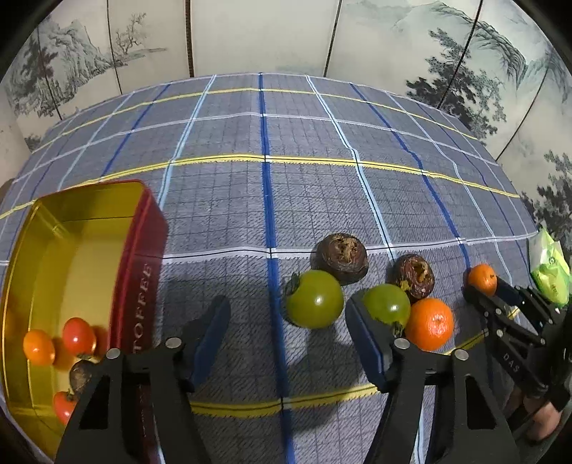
depth of the red tin at (139, 286) - 115 millimetres
3D dist the red tin at (139, 286) to pixel (288, 145) - 209 millimetres
more distant of pixel (288, 145) / the orange mandarin at (429, 324) - pixel (288, 145)
